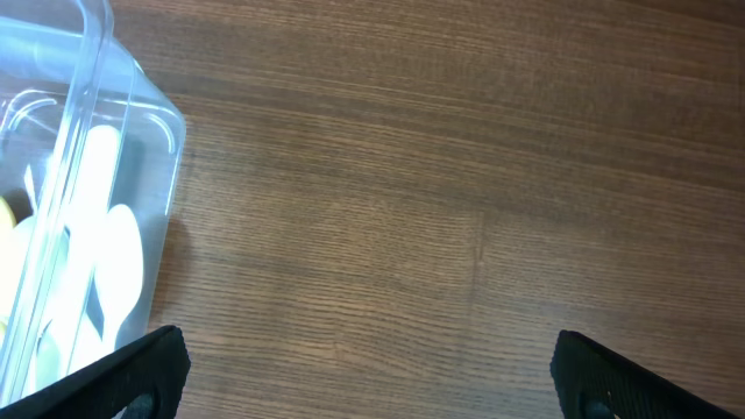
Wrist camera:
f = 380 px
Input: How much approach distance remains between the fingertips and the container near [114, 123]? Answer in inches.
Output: 6.0in
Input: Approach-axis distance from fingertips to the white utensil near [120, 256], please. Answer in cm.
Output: 9.7cm
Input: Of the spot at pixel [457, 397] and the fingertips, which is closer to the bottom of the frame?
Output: the spot at pixel [457, 397]
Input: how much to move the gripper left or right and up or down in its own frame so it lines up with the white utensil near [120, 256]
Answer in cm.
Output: 13.2cm to the left and 3.4cm down
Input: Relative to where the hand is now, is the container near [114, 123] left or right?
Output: left
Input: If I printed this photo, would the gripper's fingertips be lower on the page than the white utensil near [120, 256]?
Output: yes
